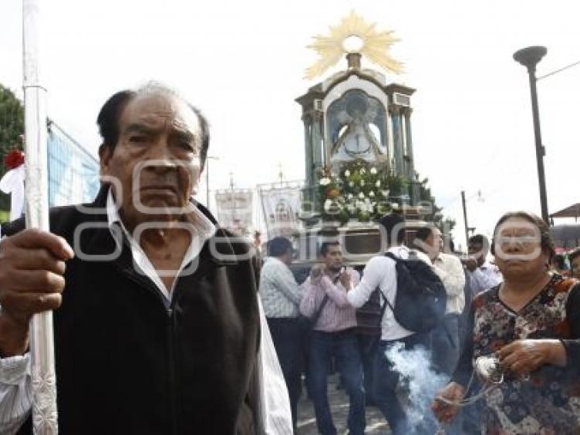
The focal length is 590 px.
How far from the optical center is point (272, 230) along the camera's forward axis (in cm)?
2177

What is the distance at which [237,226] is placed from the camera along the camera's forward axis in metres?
26.2

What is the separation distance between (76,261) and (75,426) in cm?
44

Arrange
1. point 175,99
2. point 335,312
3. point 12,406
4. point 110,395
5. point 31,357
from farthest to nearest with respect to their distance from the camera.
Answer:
1. point 335,312
2. point 175,99
3. point 110,395
4. point 12,406
5. point 31,357

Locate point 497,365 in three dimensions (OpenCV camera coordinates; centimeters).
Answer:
(97, 69, 277)

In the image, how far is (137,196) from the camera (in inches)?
73.4

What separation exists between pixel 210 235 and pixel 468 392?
1863mm

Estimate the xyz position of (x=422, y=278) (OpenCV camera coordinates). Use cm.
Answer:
(118, 54, 526)

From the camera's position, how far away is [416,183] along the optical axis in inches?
687

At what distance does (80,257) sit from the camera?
1694 mm

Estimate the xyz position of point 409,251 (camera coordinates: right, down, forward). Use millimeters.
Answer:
(1117, 314, 5548)

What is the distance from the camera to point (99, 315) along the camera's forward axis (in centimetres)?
164

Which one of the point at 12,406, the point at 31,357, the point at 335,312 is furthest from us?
the point at 335,312

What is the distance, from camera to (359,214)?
544 inches

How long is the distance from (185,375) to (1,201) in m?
22.1

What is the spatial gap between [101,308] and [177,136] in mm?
596

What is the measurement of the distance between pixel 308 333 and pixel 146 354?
4.65 metres

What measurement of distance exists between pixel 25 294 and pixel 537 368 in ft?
7.65

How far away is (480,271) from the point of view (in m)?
7.17

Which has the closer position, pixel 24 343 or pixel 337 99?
pixel 24 343

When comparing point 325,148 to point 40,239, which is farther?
point 325,148

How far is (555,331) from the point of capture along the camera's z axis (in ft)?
9.28

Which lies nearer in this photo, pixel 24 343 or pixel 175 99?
pixel 24 343
